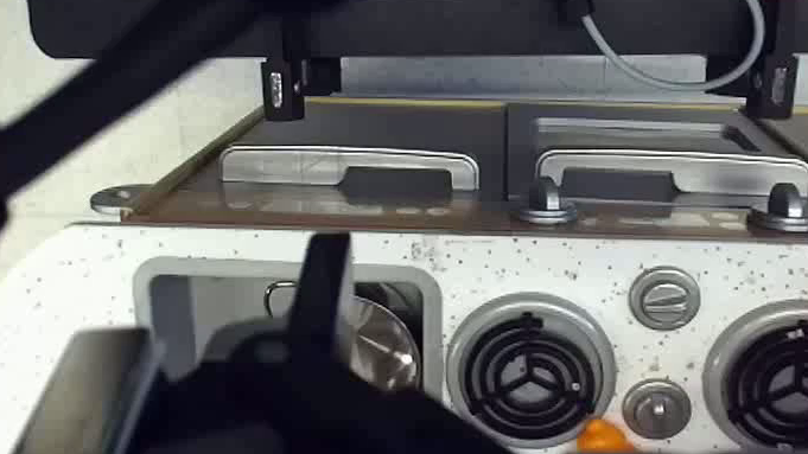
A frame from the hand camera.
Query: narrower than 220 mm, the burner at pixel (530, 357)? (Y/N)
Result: Y
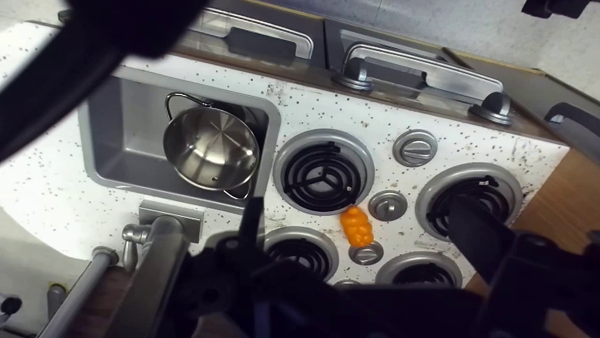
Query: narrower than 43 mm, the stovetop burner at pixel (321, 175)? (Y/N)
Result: N
